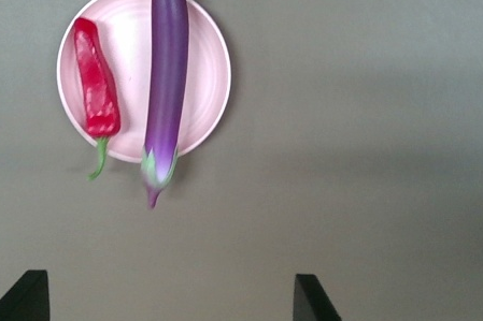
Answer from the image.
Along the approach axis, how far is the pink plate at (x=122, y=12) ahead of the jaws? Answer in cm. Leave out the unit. 32.6
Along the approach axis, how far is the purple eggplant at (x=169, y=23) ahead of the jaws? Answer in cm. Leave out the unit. 26.5
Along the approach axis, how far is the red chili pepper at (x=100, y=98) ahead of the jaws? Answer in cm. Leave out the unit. 30.4
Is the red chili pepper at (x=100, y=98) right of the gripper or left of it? left
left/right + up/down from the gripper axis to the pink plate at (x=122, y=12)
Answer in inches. left by 3.0; up by 7.1
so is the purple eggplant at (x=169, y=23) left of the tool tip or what Yes
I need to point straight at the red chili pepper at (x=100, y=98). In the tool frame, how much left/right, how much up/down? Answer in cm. left by 9.8; up by 8.3
